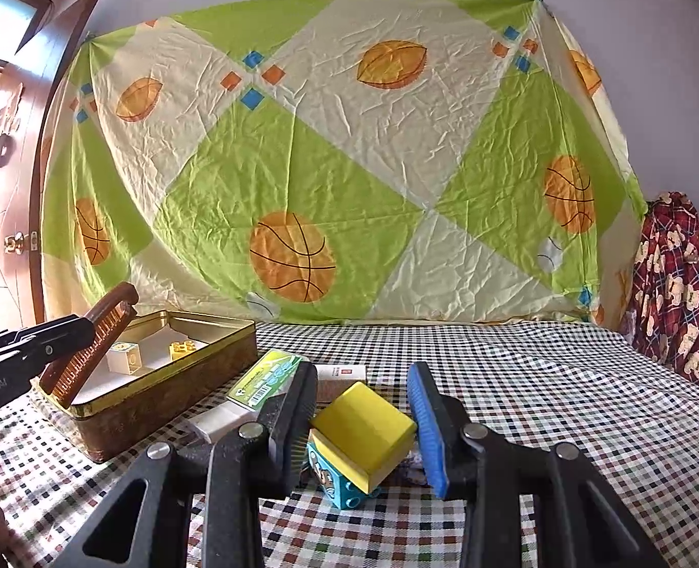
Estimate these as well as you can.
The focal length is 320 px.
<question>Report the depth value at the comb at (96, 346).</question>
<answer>I'd say 15.3 centimetres.</answer>
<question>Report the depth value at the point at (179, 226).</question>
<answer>I'd say 54.4 centimetres.</answer>
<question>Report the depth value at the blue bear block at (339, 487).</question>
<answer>I'd say 15.1 centimetres.</answer>
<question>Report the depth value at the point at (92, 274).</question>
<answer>I'd say 55.5 centimetres.</answer>
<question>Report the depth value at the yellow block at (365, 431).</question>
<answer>I'd say 9.4 centimetres.</answer>
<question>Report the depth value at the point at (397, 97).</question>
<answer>I'd say 49.7 centimetres.</answer>
